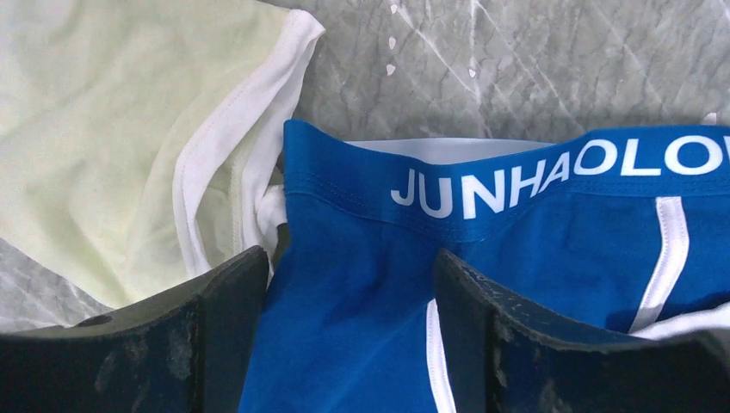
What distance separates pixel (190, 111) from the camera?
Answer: 0.136 m
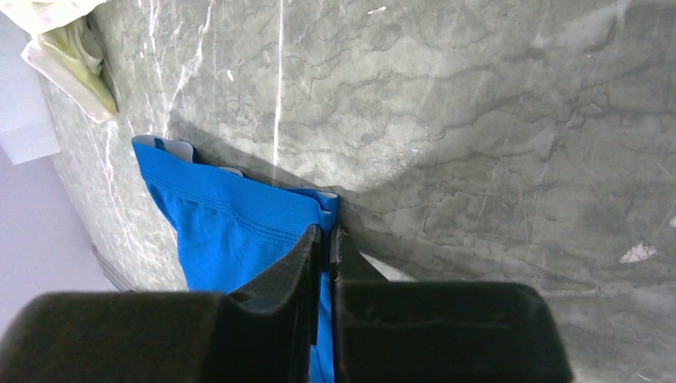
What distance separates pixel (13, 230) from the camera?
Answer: 0.624 m
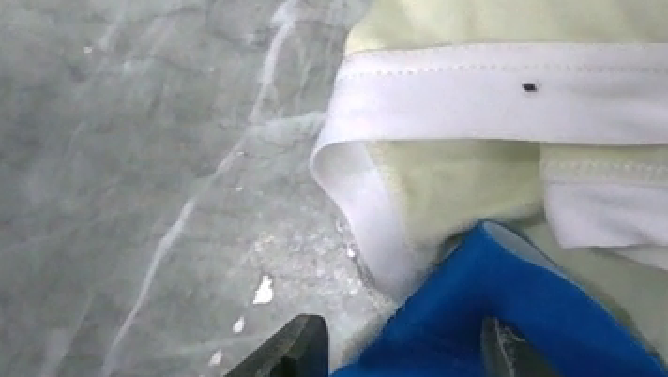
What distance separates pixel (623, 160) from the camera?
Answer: 0.121 m
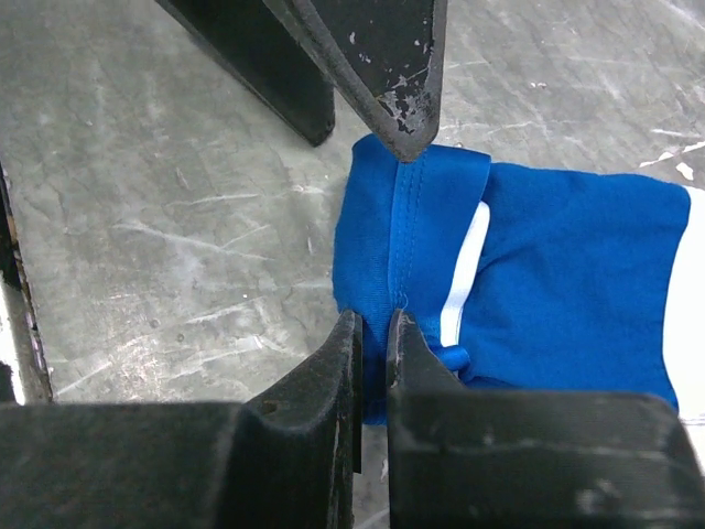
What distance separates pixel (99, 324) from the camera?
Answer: 0.166 m
